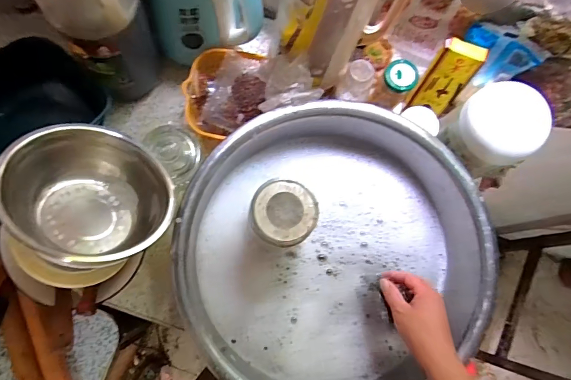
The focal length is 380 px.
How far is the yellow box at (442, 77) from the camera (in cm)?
57.9
